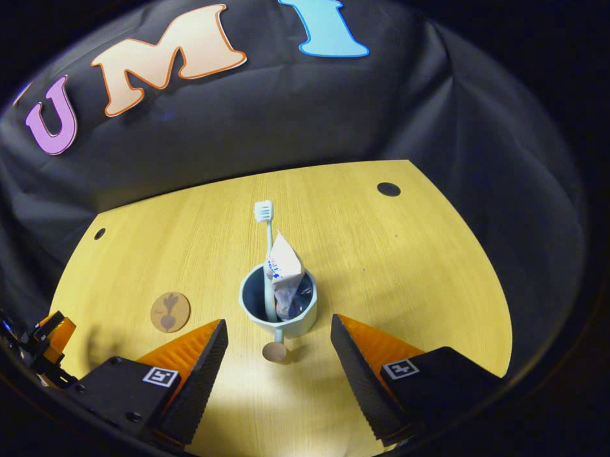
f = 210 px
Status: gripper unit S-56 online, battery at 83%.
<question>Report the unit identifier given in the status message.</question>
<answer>S-56</answer>
<question>What depth does the camera see the yellow desk at pixel 392,268 at? No need to be exact.</question>
<answer>approx. 30 centimeters</answer>
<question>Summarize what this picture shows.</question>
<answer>A gripper with black and orange fingers reaches over a light wooden table holding a pale cup with a toothbrush and a white tube in it, with a round brown coaster nearby and colorful letters on a black backdrop.</answer>
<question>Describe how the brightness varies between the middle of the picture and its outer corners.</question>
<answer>The middle is brightly lit, while the outer corners are black.</answer>
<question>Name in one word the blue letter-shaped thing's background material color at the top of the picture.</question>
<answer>Black</answer>
